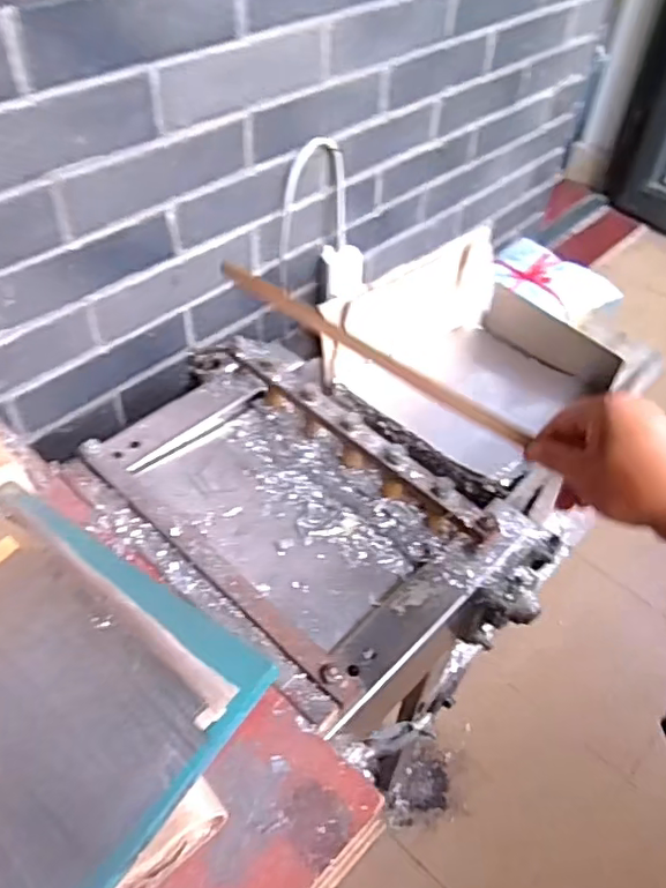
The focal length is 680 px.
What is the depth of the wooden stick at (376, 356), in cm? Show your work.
Edge pixels: (222, 268), (529, 445)
Real span: about 25.3 cm
Span in pixels = sqrt((529 - 222)^2 + (445 - 268)^2) = 354 px
Distance from the camera = focal length * real span / span in pixels = 680 * 25.3 / 354 = 48.6 cm
